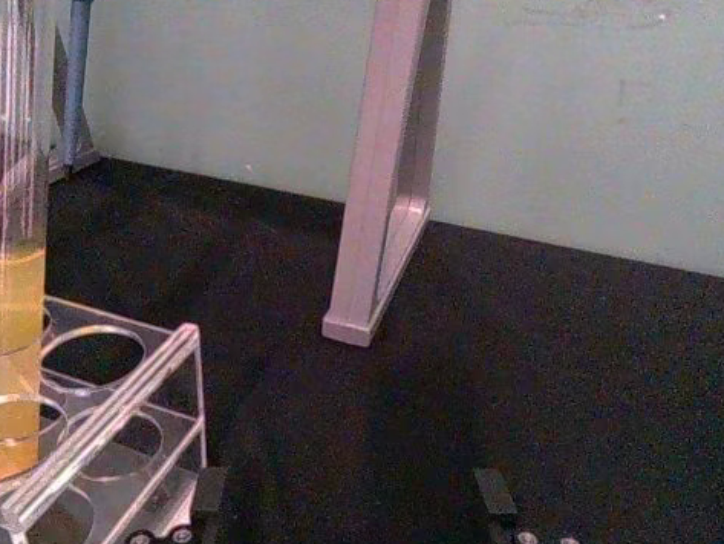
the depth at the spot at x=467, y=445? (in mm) 256 mm
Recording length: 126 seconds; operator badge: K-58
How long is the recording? 126 seconds
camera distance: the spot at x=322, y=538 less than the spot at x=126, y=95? yes
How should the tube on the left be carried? Upright and gently, to avoid spills
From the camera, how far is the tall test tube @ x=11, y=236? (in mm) 160 mm
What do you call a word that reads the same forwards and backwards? It is called a palindrome.
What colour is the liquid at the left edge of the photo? Yellowish orange
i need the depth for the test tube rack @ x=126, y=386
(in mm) 156 mm
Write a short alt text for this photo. A clear rack holding a tube of liquid sits on a dark surface, with a metal frame standing behind it.
